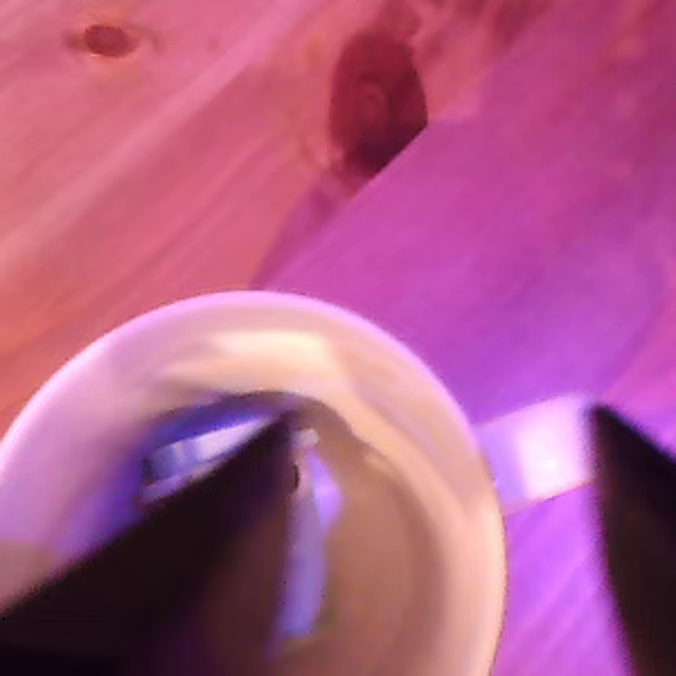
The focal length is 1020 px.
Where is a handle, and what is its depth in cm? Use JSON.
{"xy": [535, 445], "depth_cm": 16.8}
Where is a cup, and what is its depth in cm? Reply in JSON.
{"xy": [395, 670], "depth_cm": 17.5}
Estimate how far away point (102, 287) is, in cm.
24.1
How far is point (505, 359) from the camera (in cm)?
24.1
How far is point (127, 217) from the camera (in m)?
0.248
